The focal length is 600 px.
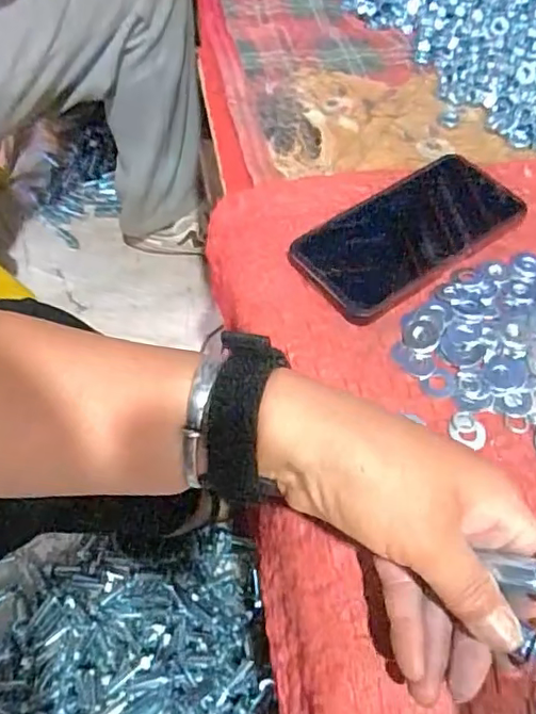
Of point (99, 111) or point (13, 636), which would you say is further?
point (99, 111)

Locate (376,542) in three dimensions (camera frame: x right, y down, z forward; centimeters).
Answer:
(4.2, 7.1, 23.0)

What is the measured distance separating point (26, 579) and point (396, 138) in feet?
2.122

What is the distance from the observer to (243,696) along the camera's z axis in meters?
0.601

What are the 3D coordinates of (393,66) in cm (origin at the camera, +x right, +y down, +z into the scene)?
(11.5, -26.6, 54.1)

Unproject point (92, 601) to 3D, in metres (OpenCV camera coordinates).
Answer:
(-0.209, 0.290, 0.711)

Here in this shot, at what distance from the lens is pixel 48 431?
24.9 cm

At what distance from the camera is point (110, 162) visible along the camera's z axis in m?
1.060

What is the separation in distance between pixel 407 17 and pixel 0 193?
796mm

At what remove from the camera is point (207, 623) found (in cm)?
66.1

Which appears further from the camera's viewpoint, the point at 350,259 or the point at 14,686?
the point at 14,686

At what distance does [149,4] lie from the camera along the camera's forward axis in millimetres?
690

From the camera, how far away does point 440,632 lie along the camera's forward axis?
0.834 ft

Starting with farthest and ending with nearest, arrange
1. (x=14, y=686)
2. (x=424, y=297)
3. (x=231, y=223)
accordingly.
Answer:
(x=14, y=686) → (x=231, y=223) → (x=424, y=297)

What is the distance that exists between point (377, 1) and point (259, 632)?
2.256ft

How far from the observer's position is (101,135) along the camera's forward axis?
1067 millimetres

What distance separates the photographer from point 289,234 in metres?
0.419

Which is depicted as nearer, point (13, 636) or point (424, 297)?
point (424, 297)

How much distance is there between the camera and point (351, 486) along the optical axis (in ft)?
0.745

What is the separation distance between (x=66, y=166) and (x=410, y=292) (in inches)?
35.09

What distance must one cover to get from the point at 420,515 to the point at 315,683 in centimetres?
12.0

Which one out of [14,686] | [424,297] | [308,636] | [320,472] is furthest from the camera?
[14,686]

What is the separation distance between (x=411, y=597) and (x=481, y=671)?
0.134ft
